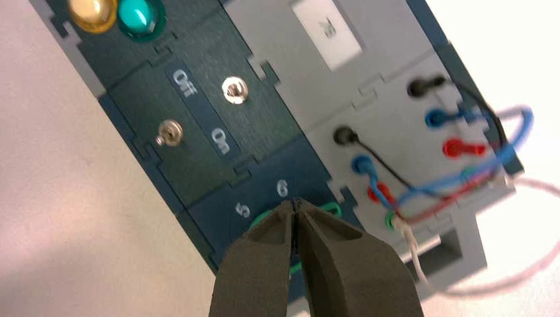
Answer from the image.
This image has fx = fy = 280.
Of point <35, 285> and point <189, 94>, the one with the larger depth is point <35, 285>.
The camera sees point <158, 80> at a depth of 19 cm.
Of point <514, 55> and point <154, 77>, nearest the camera position is point <154, 77>.
From the lens, point <281, 294> is about 7 cm away.
Looking through the camera, point <152, 43> is about 19 cm away.
